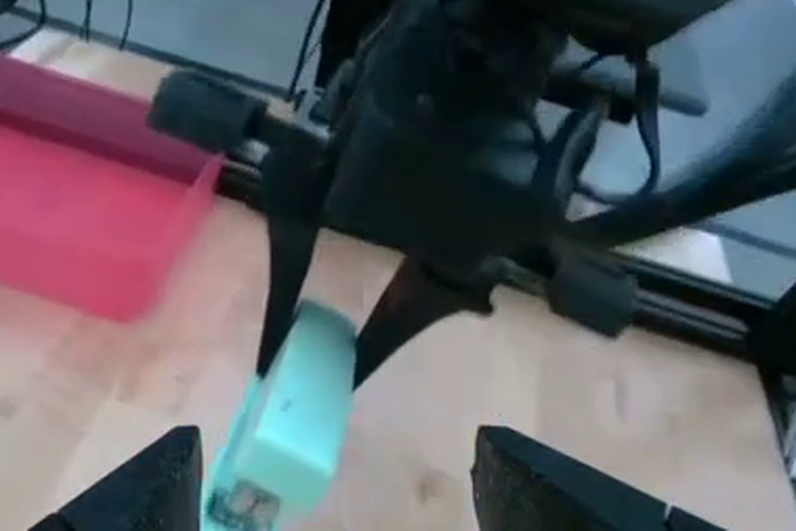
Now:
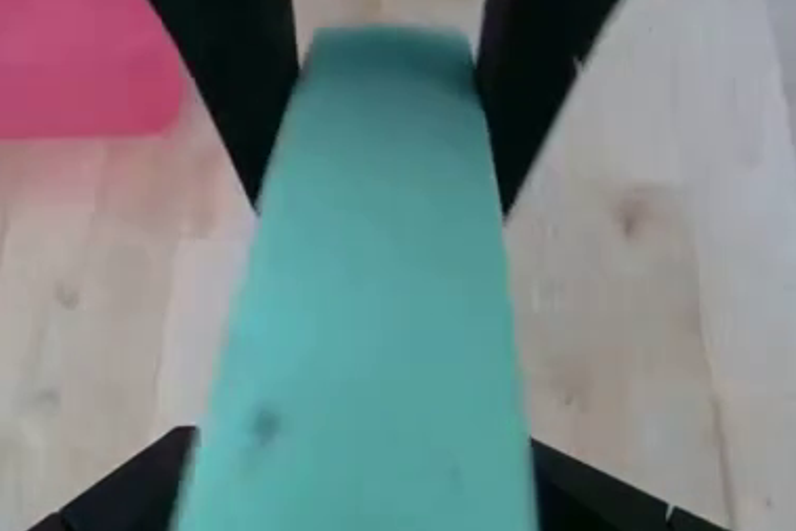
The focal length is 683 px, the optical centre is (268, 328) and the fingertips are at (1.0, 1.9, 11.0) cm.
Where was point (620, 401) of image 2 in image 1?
out of view
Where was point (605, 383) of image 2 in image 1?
out of view
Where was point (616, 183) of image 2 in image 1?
[419, 464]
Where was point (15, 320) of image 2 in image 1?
out of view
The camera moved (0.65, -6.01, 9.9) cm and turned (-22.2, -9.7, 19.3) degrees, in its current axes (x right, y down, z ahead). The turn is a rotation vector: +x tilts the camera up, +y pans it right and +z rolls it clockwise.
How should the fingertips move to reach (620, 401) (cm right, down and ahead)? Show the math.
Match in image 1: out of view, so can't triangulate
Depth ≈ 27.7 cm
Right of the camera = (x - centre x) * depth / focal length = (620 - 268) * 27.7 / 683 = 14.3 cm
Down from the camera = (y - centre y) * depth / focal length = (401 - 328) * 27.7 / 683 = 3.0 cm
From the fingertips = (right, down, depth) - fingertips = (14.3, 3.0, 27.7) - (1.0, 1.9, 11.0) = (13.3, 1.1, 16.7) cm
Would the fingertips close on that exact spot? no
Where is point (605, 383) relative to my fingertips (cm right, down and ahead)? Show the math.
Match in image 1: out of view, so can't triangulate
Depth ≈ 28.1 cm
Right of the camera = (x - centre x) * depth / focal length = (605 - 268) * 28.1 / 683 = 13.9 cm
Down from the camera = (y - centre y) * depth / focal length = (383 - 328) * 28.1 / 683 = 2.3 cm
From the fingertips = (right, down, depth) - fingertips = (13.9, 2.3, 28.1) - (1.0, 1.9, 11.0) = (12.9, 0.4, 17.1) cm
Would the fingertips close on that exact spot? no
